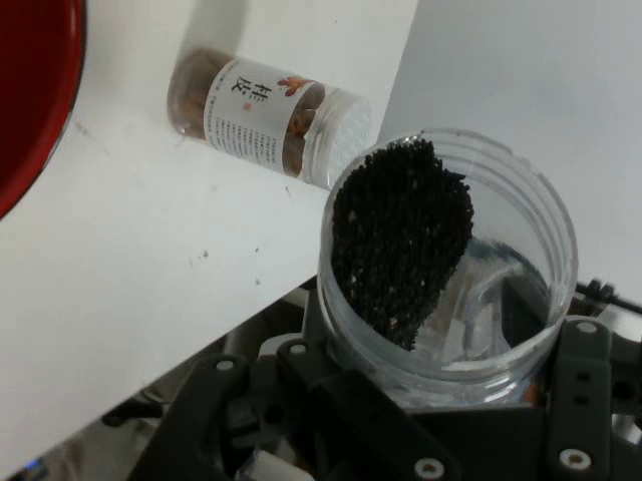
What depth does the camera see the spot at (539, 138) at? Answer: 102.5 centimeters.
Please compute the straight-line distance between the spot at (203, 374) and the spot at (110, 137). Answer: 26.1 centimeters.
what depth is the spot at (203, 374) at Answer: 13.5 centimeters.
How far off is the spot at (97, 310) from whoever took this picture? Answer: 40.7 centimeters.
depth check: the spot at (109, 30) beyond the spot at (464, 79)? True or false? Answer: False.
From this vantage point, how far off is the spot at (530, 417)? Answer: 11.6 centimeters.
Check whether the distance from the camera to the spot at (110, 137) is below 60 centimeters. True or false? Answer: True.
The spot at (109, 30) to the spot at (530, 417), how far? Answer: 30.0 centimeters.
